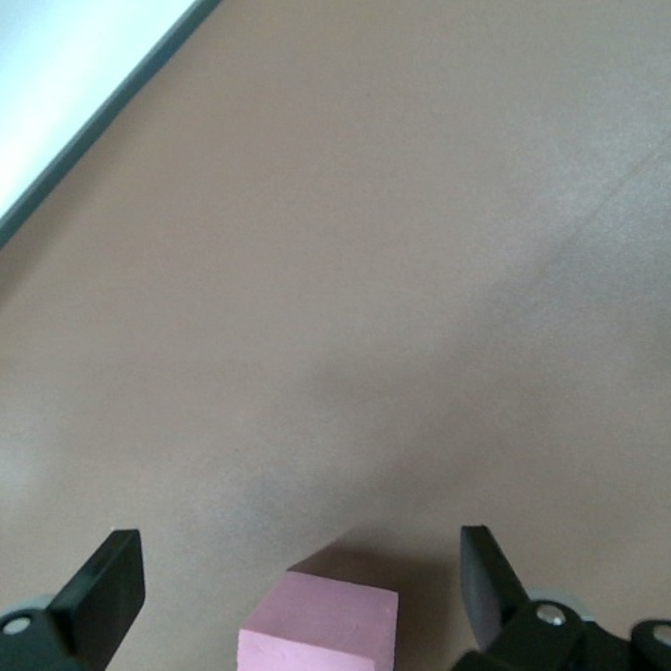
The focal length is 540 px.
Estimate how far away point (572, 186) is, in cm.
25.2
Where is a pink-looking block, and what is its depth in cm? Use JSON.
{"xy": [315, 622], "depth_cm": 25.0}
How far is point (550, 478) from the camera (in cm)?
25.9
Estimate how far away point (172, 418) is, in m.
0.316
